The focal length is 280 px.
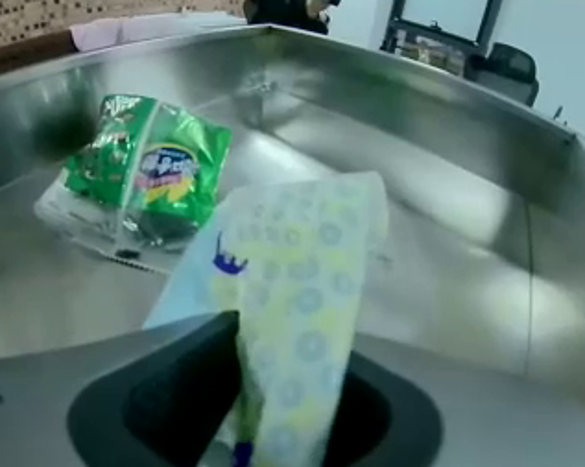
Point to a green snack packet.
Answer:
[143, 172]

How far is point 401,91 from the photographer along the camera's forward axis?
9.26 inches

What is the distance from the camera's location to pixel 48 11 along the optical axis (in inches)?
55.03

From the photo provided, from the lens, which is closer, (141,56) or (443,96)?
(141,56)

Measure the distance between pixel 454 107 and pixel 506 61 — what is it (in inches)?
65.84

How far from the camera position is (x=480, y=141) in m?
0.221

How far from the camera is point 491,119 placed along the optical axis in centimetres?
20.3

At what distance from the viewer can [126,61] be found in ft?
0.550

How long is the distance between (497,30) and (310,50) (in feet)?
8.691

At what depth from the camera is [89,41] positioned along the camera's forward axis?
1.060 feet

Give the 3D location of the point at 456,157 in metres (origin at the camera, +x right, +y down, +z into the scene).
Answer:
(0.159, -0.066, 0.245)

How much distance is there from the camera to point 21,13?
4.099 feet

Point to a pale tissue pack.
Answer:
[290, 292]

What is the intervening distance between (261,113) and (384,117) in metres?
0.150

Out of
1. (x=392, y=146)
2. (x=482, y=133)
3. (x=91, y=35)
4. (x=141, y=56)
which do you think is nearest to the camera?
(x=141, y=56)

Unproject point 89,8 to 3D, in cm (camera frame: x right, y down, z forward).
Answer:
(-183.1, -196.5, 160.3)

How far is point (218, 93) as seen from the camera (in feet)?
0.901

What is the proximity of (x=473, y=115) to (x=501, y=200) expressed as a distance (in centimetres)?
8.5
